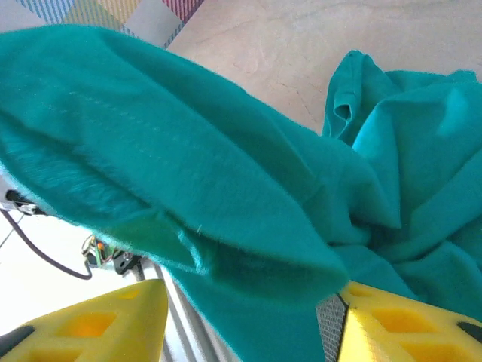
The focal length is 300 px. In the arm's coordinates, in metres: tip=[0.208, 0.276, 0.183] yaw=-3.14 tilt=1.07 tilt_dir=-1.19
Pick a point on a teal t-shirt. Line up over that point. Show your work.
Teal t-shirt: pixel (132, 142)
Going straight down, the gripper lands at: (373, 319)
Gap right in the picture ≈ 0.000 m
Gap up in the picture ≈ 0.031 m
Picture right, in the arm's axes = (cos(yaw), sin(yaw)) = (cos(-3.14), sin(-3.14)) = (-1.000, -0.002)
Picture up, in the arm's axes = (-sin(yaw), cos(yaw)) = (0.002, -1.000)
Move = gap right · picture right + gap up · picture up = 0.000 · (-1.000, -0.002) + 0.031 · (0.002, -1.000) = (0.000, -0.031) m
Goal = tip + move = (0.208, 0.276) + (0.000, -0.031) = (0.208, 0.245) m
Distance to move = √(0.000² + (-0.031)²) = 0.031 m
Lined up before moving (within 0.02 m)? 0.031 ≥ 0.02, so no
